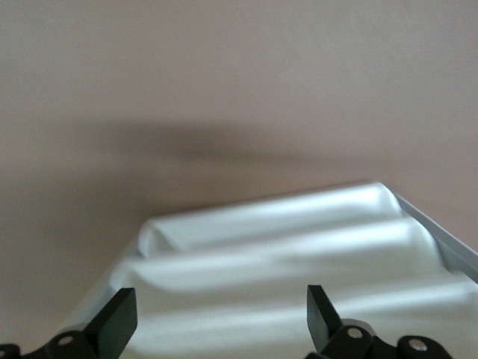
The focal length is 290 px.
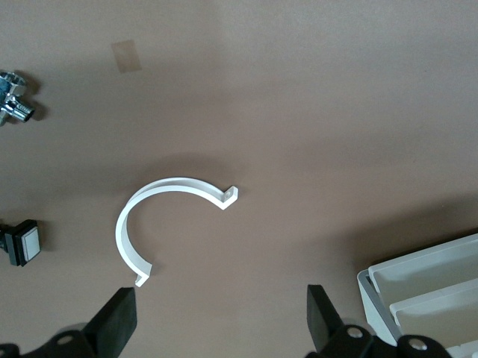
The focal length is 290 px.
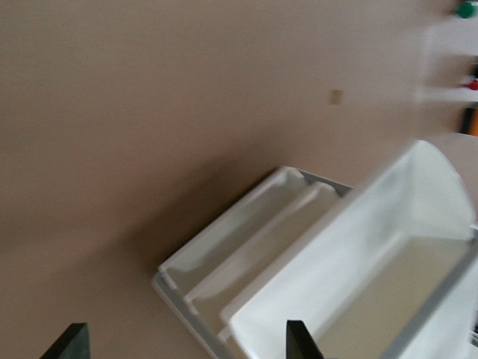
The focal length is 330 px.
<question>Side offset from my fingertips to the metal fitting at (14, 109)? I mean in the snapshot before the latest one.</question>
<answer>0.224 m to the left</answer>
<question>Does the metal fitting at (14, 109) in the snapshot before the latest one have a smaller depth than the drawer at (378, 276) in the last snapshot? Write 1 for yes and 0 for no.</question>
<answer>1</answer>
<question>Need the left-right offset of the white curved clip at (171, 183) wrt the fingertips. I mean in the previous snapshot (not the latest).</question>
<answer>0.077 m to the left</answer>
